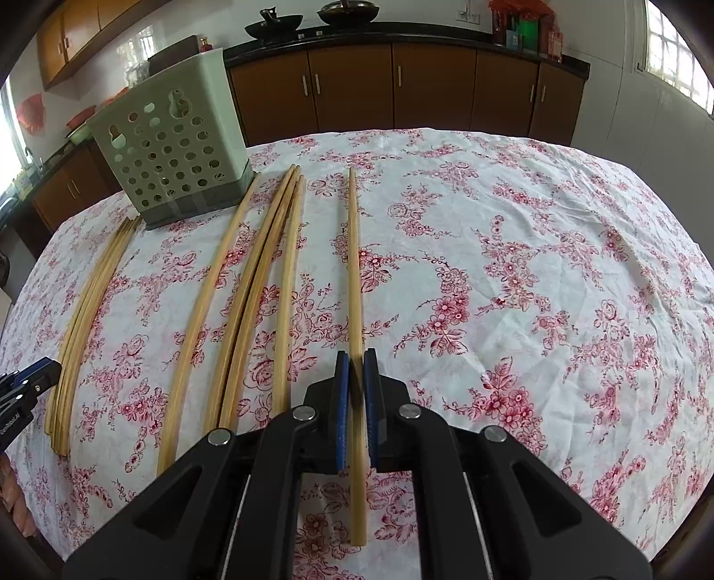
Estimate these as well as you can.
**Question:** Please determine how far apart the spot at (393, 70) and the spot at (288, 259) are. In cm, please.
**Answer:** That's roughly 127.6 centimetres.

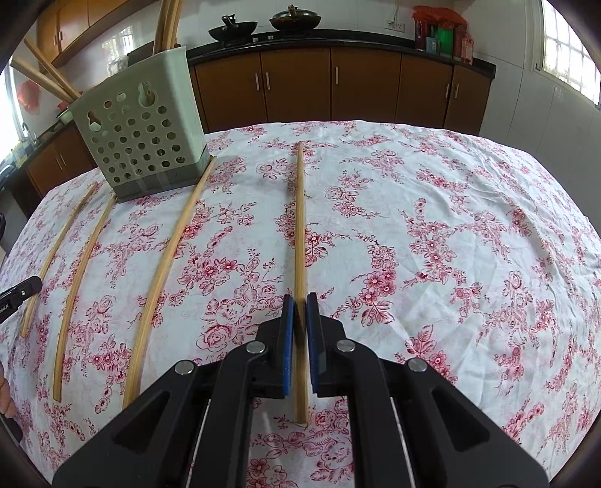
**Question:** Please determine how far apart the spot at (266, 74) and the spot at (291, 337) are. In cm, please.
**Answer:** That's roughly 134.4 centimetres.

